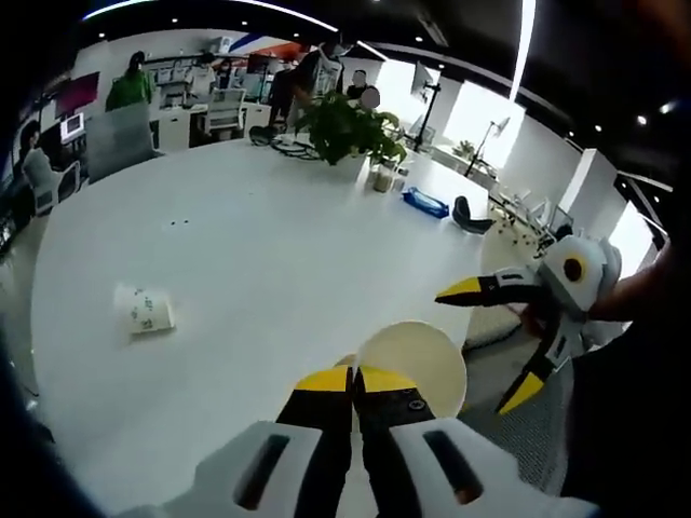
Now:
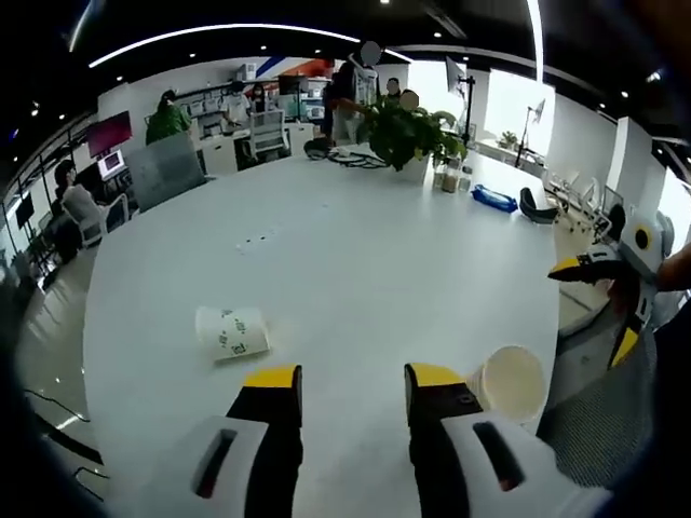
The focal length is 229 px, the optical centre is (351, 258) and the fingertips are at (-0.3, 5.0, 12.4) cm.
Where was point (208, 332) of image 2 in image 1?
[123, 308]
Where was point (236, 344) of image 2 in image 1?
[145, 320]
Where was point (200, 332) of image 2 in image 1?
[117, 308]
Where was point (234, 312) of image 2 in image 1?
[146, 290]
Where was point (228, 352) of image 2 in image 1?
[138, 327]
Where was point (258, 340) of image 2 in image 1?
[162, 317]
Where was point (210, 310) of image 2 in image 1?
[126, 287]
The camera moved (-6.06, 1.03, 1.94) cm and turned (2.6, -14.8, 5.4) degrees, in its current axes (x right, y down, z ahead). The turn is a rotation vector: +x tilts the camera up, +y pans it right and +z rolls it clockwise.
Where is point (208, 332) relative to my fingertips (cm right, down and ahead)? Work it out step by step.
Same point in image 1: (123, 308)
Lens distortion: too large to triangulate
Depth ≈ 21.1 cm
Right of the camera ≈ -16.0 cm
Down from the camera ≈ 8.4 cm
Offset = (right, down, depth) − fingertips = (-16.0, 8.4, 21.1) − (-0.3, 5.0, 12.4) = (-15.7, 3.4, 8.7) cm
Would closing now pinch that exact spot? no
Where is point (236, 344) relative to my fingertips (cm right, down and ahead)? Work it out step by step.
Same point in image 1: (145, 320)
Lens distortion: too large to triangulate
Depth ≈ 22.3 cm
Right of the camera ≈ -13.0 cm
Down from the camera ≈ 9.8 cm
Offset = (right, down, depth) − fingertips = (-13.0, 9.8, 22.3) − (-0.3, 5.0, 12.4) = (-12.7, 4.8, 9.9) cm
Would closing now pinch that exact spot? no
